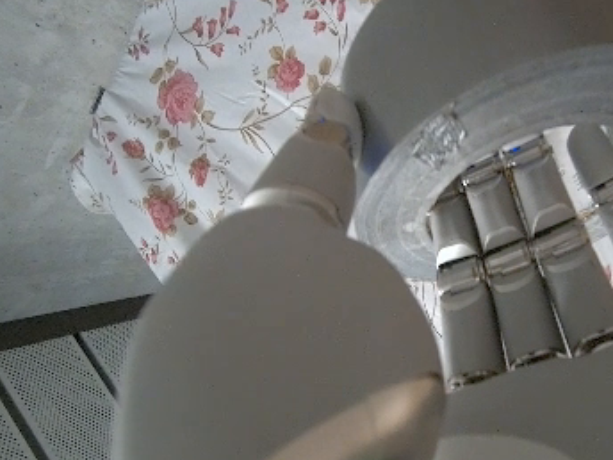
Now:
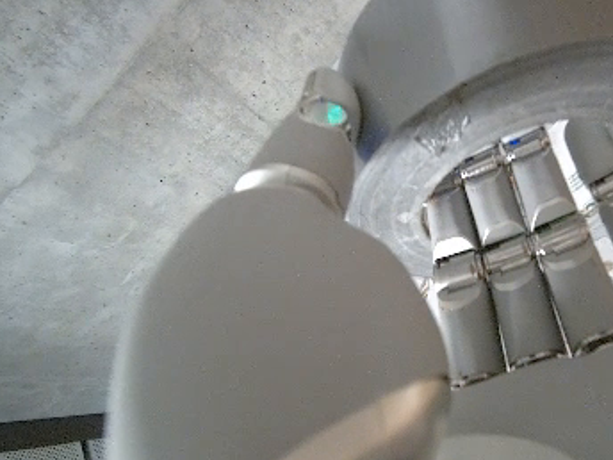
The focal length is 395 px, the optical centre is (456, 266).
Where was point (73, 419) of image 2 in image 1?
[57, 315]
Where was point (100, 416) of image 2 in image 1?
[82, 310]
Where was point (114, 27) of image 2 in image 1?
out of view
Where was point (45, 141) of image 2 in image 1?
out of view
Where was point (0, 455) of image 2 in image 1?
out of view
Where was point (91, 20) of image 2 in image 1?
out of view
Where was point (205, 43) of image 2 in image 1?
out of view
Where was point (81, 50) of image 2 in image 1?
out of view
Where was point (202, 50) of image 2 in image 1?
out of view
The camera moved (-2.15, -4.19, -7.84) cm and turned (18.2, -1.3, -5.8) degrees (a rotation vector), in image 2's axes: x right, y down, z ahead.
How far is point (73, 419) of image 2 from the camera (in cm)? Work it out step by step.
Same point in image 1: (57, 315)
Lens distortion: small, but non-square pixels can throw off triangulation
Depth ≈ 114.3 cm
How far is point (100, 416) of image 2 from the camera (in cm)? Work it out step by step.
Same point in image 1: (82, 310)
Lens distortion: small, but non-square pixels can throw off triangulation
Depth ≈ 120.4 cm
